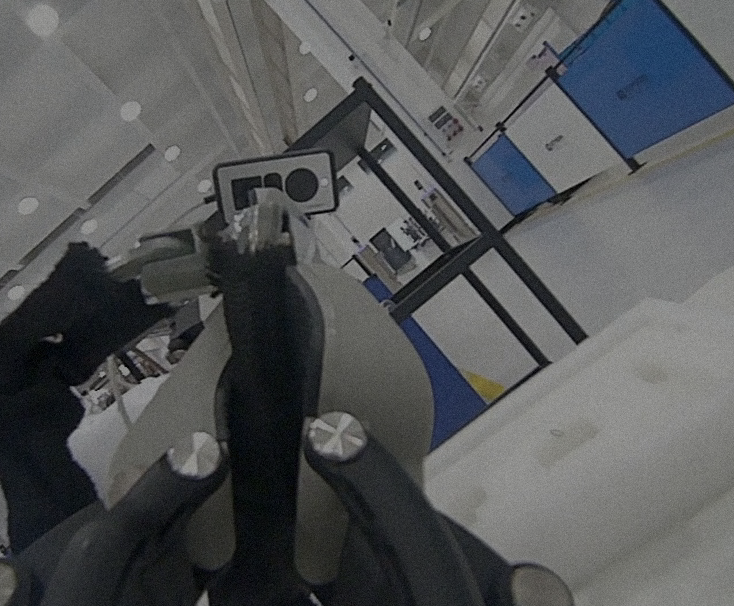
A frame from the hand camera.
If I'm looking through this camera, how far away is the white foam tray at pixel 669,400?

Approx. 0.37 m.

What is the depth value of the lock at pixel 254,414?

Approx. 0.11 m.

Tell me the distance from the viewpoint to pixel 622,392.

Approx. 0.42 m.

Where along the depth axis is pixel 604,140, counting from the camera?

Approx. 4.11 m.

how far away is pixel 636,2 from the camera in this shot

Approx. 3.33 m.

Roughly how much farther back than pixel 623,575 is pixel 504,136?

Approx. 4.59 m.

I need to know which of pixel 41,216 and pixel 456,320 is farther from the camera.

Pixel 41,216.

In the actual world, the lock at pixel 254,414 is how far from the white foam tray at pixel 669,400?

Approx. 0.34 m.

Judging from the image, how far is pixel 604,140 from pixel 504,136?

Approx. 0.99 m.

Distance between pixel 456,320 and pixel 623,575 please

Approx. 3.59 m.

